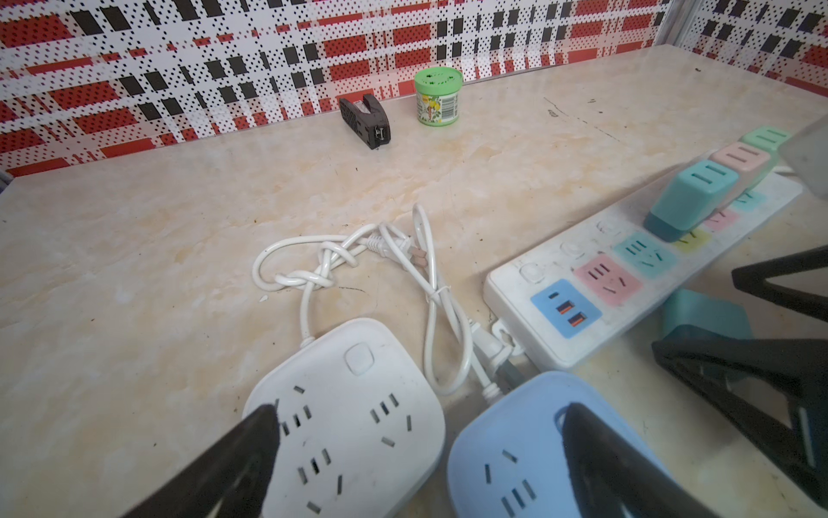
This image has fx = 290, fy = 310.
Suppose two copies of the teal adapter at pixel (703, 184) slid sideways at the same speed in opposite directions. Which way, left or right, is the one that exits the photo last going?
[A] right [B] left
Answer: B
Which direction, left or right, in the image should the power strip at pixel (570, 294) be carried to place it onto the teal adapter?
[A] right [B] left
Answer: A
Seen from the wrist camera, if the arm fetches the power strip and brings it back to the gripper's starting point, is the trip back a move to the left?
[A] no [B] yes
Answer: B
